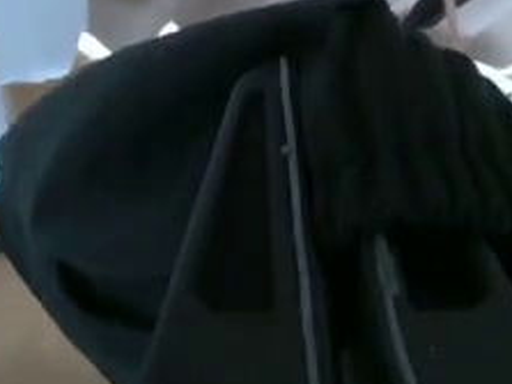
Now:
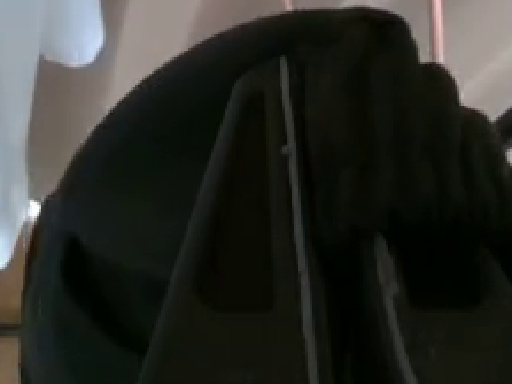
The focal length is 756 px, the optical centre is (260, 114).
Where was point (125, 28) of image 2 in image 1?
out of view
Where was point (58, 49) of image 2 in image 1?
out of view
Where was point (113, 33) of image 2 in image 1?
out of view
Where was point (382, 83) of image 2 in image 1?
on the gripper
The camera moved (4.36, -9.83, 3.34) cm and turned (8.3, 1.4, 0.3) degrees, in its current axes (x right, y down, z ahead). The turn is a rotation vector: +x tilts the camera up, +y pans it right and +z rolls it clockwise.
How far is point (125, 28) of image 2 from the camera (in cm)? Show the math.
In image 1: out of view, so can't triangulate
Estimated depth ≈ 73.5 cm
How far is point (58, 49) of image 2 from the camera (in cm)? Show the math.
In image 1: out of view, so can't triangulate
Estimated depth ≈ 65.9 cm
